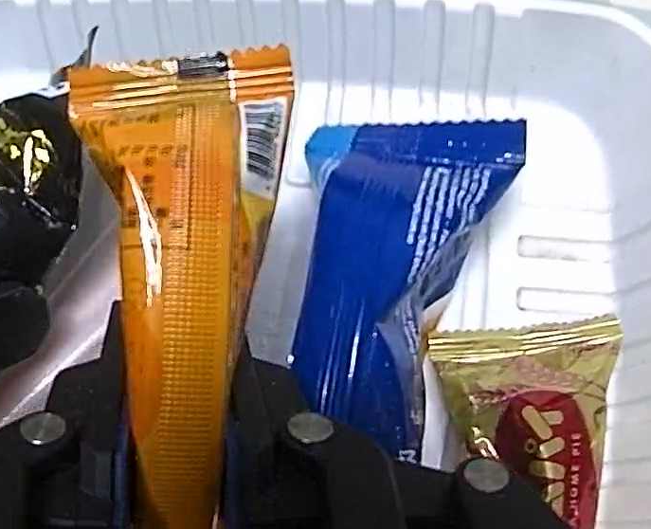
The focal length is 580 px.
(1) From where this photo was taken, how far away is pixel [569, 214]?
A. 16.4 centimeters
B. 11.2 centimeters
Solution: A.
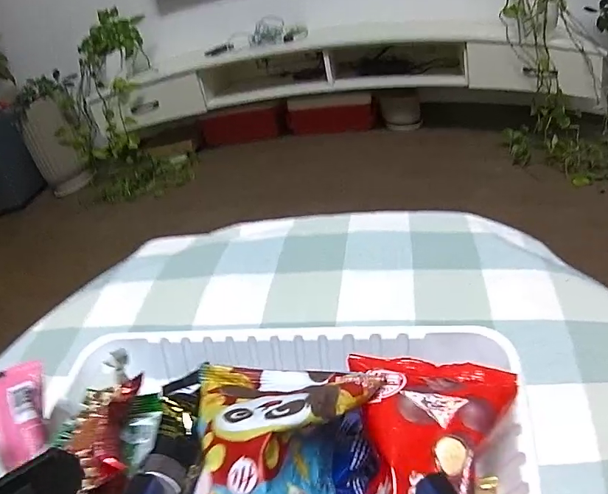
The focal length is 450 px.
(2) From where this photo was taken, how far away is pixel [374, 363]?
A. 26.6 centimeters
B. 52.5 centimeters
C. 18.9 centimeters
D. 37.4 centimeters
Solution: C.
